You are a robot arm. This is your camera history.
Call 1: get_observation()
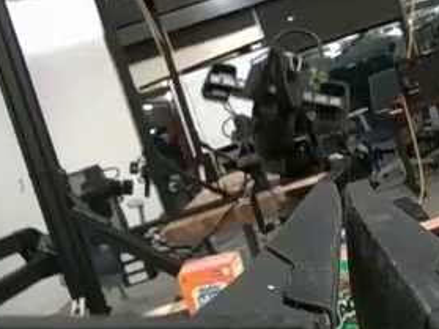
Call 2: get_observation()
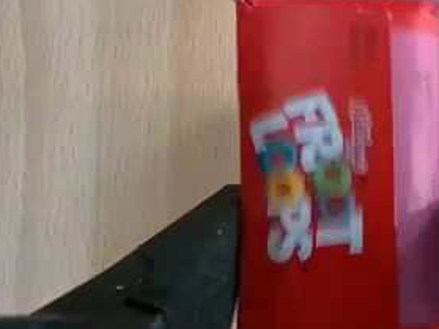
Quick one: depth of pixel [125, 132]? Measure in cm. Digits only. 21.4
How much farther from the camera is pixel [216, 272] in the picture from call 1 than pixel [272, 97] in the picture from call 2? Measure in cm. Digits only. 56.1
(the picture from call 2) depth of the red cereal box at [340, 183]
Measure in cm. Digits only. 9.0
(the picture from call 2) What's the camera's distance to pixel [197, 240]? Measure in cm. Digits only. 8.0
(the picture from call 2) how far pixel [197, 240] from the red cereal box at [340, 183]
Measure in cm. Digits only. 2.8
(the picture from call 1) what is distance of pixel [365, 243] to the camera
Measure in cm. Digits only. 8.2
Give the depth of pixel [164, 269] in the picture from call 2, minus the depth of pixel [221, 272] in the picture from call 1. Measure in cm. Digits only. -58.1
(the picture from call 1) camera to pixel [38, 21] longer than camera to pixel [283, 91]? Yes.
